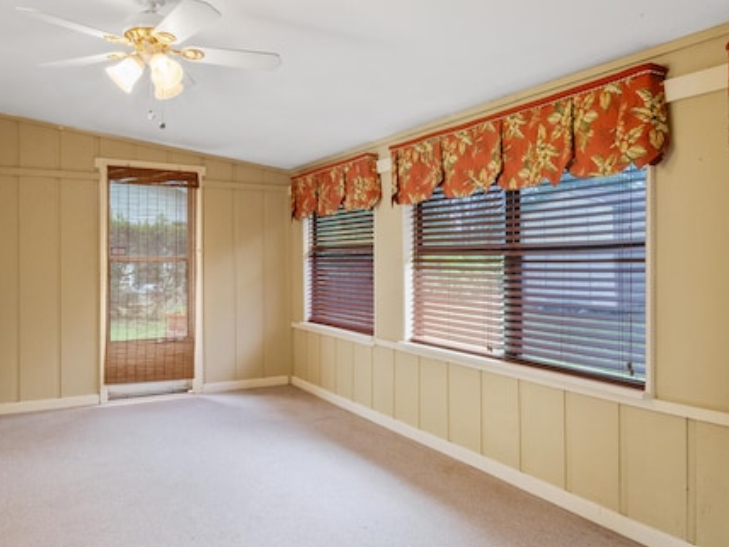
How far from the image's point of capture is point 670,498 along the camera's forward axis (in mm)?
2582

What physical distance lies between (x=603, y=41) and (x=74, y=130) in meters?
4.22

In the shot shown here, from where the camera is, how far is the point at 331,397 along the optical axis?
5078 mm

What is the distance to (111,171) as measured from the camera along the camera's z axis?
4.87 meters

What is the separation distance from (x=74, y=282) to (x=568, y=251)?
4.01 m

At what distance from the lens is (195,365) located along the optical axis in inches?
209

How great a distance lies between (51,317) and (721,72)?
4.91m

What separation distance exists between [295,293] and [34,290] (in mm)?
2377

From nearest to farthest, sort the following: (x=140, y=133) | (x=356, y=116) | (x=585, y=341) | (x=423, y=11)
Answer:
(x=423, y=11), (x=585, y=341), (x=356, y=116), (x=140, y=133)

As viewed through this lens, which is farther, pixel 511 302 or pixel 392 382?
pixel 392 382

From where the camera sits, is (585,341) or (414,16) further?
(585,341)

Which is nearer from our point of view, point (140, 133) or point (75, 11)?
point (75, 11)

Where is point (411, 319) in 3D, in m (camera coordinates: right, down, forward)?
(0.34, 0.33, 4.17)

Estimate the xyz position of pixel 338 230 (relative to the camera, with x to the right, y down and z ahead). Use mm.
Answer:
(-250, -395, 5071)

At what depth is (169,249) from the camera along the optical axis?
16.9ft

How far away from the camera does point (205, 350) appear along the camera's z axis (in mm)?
5349

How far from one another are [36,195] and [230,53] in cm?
326

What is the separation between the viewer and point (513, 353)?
3368 millimetres

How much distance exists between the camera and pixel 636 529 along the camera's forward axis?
2699 mm

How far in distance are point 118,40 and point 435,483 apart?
2.81 m

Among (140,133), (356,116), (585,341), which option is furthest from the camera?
(140,133)

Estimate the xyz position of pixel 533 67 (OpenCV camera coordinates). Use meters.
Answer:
(0.85, -1.05, 2.83)

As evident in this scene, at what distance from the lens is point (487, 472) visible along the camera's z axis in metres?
3.45
